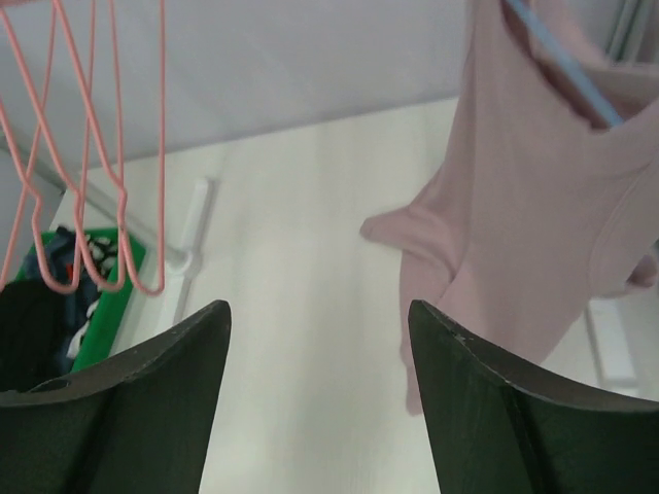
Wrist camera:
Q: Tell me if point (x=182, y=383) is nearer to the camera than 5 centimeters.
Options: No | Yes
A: No
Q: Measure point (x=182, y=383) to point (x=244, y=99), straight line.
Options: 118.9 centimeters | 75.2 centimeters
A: 75.2 centimeters
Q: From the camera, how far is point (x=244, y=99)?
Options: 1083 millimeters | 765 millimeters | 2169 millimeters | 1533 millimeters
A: 765 millimeters
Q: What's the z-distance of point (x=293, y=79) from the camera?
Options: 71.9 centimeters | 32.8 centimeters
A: 71.9 centimeters
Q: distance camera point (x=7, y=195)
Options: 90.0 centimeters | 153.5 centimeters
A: 90.0 centimeters
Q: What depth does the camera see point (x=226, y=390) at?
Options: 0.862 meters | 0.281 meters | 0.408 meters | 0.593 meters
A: 0.593 meters
